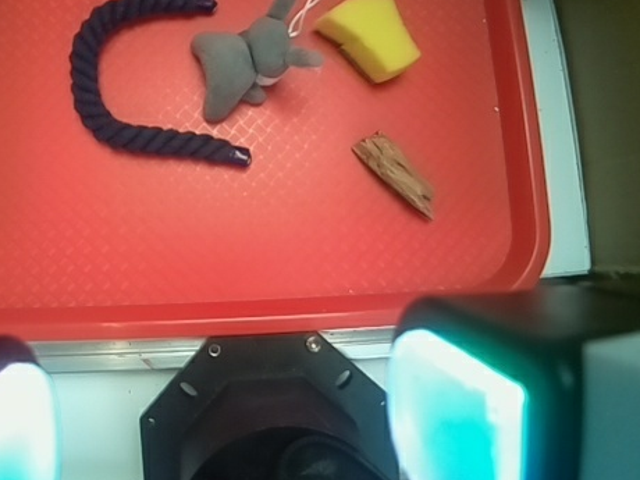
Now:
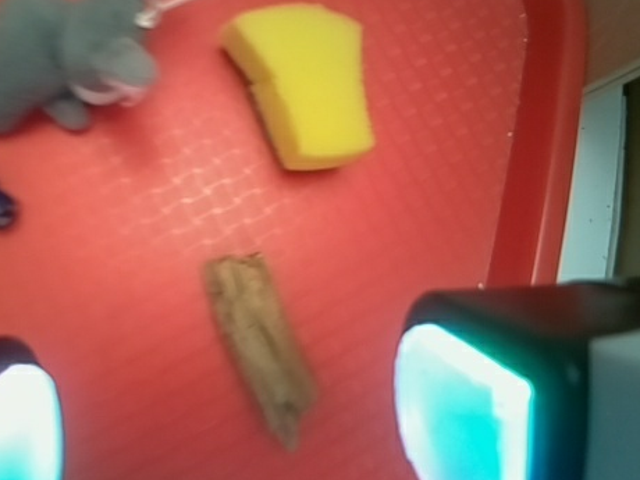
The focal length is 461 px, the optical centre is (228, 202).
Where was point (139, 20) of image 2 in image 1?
[289, 33]
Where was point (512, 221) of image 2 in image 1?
[502, 68]
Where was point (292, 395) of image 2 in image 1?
[424, 191]
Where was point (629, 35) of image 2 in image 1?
out of view
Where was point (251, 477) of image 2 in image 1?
[416, 243]
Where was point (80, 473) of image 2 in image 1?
[333, 271]
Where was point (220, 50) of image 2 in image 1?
[314, 32]
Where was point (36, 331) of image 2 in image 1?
[284, 211]
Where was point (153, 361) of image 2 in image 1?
[346, 204]
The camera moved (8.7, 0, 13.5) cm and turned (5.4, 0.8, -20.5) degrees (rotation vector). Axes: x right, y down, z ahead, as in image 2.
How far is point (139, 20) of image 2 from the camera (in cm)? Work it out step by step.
In image 1: (289, 33)
Lens distortion: small
Without the rotation = (289, 33) rotated by (-5.4, -0.8, 20.5) degrees = (327, 110)
Shift in x = 327 - 139 = 188 px
Pixels from centre = 327 - 228 = 99 px
Depth = (focal length · move right - pixels from centre · move ahead) / shift = (461 · 8.7 - 99 · 13.5) / 188 = (4010.7 - 1336.5) / 188 = 2674.2 / 188 = 14.2 cm
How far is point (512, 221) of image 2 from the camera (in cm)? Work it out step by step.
In image 1: (502, 68)
Lens distortion: too large to triangulate
Estimated depth ≈ 17.0 cm
